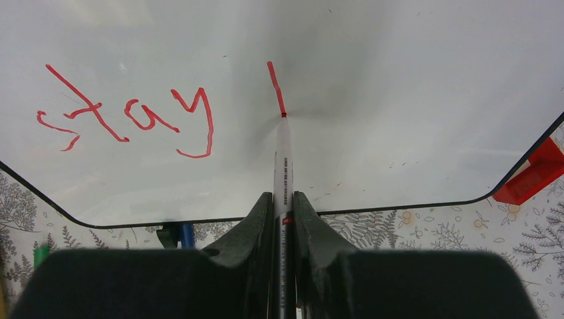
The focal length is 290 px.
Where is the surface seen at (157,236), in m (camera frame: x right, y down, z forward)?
(-0.128, 0.074, 0.290)

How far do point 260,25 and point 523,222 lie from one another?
0.35 meters

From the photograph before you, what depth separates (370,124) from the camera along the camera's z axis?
7.72 inches

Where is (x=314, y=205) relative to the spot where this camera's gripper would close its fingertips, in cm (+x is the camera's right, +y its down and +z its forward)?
(2.9, 2.3, 12.6)

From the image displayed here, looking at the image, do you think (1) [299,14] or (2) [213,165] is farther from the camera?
(2) [213,165]

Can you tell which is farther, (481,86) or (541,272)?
(541,272)

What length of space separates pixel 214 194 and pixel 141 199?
0.07 meters

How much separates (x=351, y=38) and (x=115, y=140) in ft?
0.56

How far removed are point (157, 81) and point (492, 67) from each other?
0.19 m

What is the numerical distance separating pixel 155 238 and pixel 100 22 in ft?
0.79

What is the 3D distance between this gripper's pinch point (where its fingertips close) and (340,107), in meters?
0.07

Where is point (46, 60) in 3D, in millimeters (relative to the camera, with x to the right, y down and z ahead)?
(-128, -55, 153)

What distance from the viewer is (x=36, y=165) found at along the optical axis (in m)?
0.22

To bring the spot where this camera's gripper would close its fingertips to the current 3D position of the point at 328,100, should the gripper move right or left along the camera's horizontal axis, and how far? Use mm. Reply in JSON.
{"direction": "right", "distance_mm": 28}

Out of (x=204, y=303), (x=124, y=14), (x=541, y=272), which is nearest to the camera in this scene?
(x=204, y=303)

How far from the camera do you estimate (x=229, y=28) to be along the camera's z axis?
0.466ft

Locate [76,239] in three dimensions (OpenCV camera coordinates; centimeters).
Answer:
(-23.3, 8.6, 31.8)

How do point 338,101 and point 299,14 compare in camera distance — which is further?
point 338,101

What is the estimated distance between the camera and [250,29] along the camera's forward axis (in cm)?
14.3

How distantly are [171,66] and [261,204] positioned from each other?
0.312ft

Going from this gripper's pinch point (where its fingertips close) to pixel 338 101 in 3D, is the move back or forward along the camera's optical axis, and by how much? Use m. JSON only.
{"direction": "forward", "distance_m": 0.030}

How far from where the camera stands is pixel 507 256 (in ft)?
1.02

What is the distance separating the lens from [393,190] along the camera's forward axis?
0.858 ft

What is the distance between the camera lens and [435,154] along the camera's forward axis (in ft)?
0.73

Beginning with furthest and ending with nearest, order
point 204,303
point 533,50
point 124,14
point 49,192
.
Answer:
point 49,192, point 533,50, point 124,14, point 204,303

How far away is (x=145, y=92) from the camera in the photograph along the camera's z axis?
17.1 cm

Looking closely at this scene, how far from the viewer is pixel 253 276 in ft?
0.20
